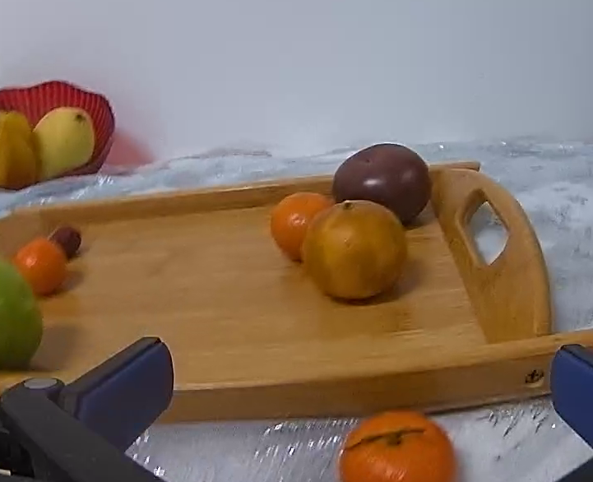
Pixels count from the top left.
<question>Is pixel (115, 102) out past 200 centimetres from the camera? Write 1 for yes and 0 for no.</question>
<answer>0</answer>
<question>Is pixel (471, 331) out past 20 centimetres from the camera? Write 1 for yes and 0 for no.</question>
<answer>1</answer>
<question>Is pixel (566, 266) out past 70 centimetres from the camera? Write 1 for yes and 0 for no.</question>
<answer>0</answer>
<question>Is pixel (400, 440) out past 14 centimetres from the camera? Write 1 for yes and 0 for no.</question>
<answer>1</answer>
